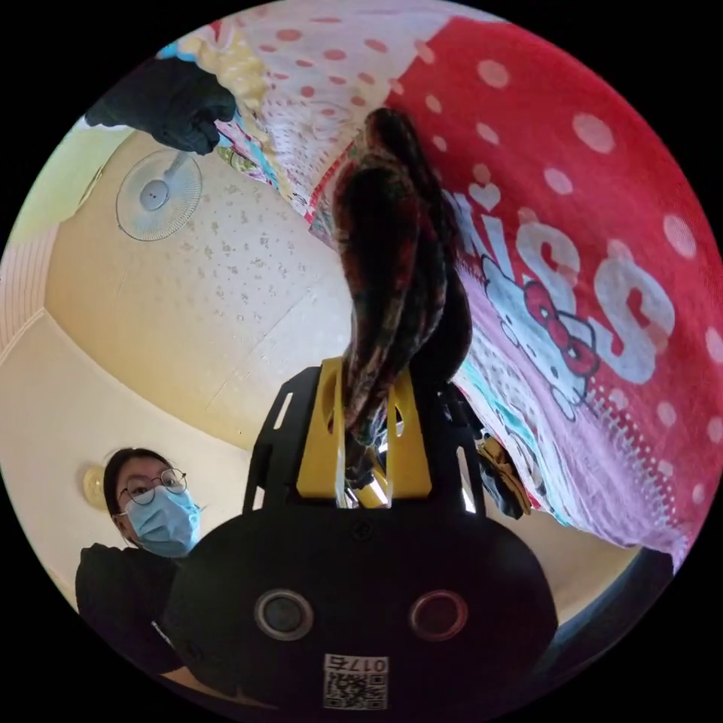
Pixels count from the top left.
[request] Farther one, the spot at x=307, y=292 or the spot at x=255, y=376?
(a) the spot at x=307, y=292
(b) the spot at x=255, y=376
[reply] b
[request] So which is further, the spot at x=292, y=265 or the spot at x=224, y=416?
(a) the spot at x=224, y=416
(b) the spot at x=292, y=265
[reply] a
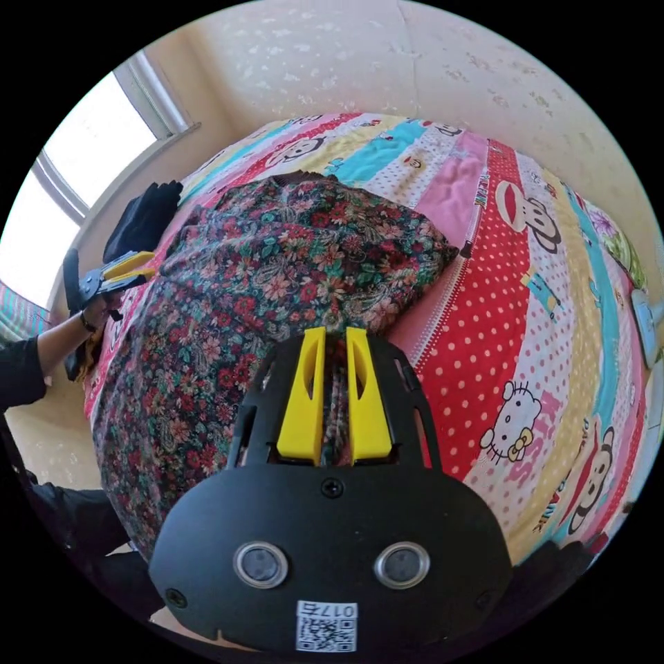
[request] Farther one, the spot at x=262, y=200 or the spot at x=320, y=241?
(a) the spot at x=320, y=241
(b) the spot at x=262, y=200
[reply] b
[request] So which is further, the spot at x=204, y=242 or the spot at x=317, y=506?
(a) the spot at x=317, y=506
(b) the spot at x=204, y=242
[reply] b
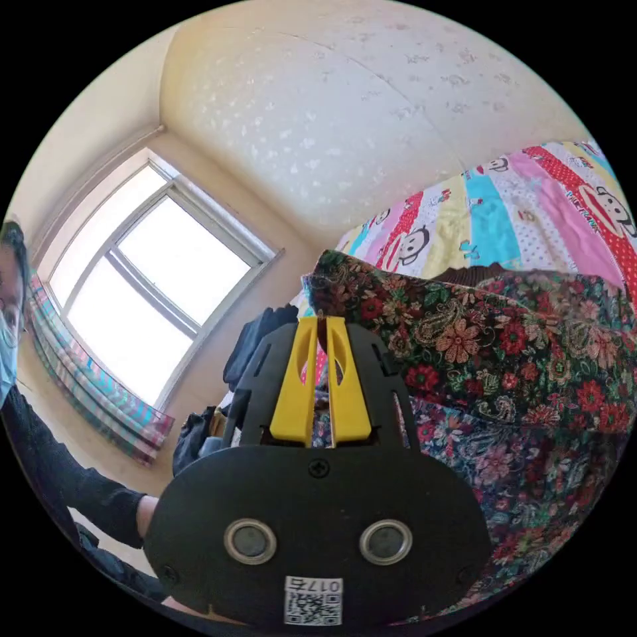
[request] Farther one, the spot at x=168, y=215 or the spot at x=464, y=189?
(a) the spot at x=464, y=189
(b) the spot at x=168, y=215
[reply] b
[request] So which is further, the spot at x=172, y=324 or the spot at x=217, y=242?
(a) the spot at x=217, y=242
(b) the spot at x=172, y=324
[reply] a
